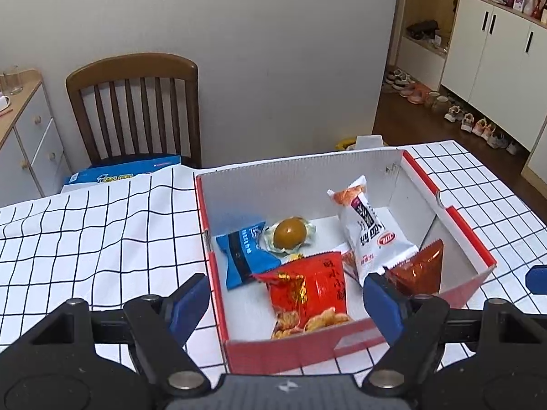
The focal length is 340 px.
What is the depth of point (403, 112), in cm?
239.0
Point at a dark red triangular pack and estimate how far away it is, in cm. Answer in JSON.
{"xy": [420, 269], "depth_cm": 32.9}
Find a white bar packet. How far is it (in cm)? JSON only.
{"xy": [365, 231], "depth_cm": 37.7}
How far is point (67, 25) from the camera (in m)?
0.777
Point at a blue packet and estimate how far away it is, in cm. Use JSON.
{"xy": [241, 253], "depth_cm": 38.7}
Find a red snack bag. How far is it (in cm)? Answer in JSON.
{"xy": [309, 290], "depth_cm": 32.3}
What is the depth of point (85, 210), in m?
0.463
